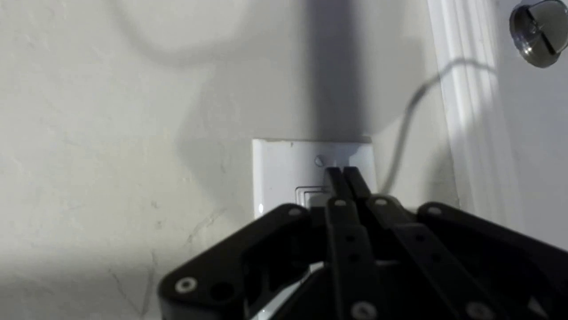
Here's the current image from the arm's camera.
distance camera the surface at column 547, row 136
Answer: Depth: 0.296m.
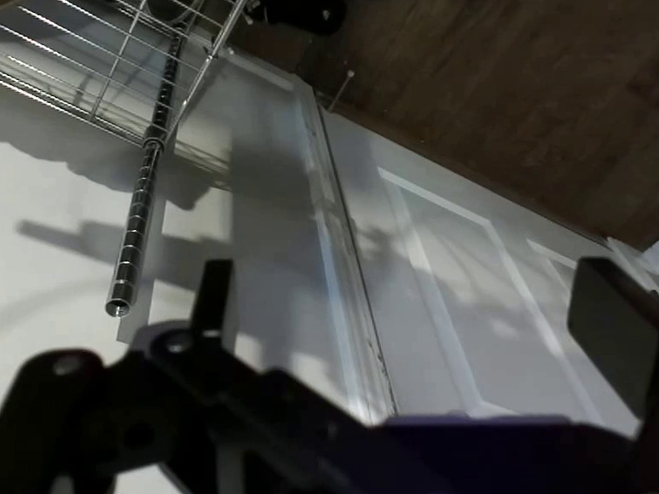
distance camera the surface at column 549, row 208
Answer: Depth: 1.708m.
